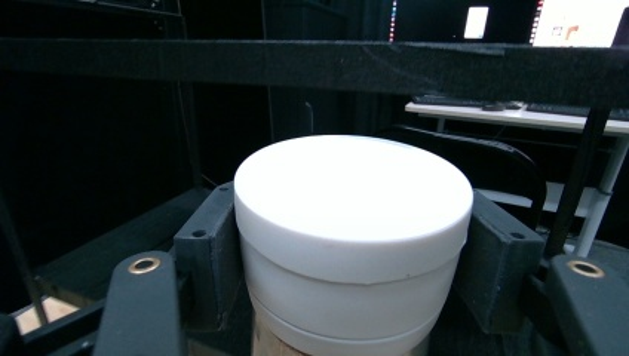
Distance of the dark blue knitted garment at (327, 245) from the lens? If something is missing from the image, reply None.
None
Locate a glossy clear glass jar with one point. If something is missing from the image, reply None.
None
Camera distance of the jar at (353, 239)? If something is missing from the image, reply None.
Approx. 0.060 metres.
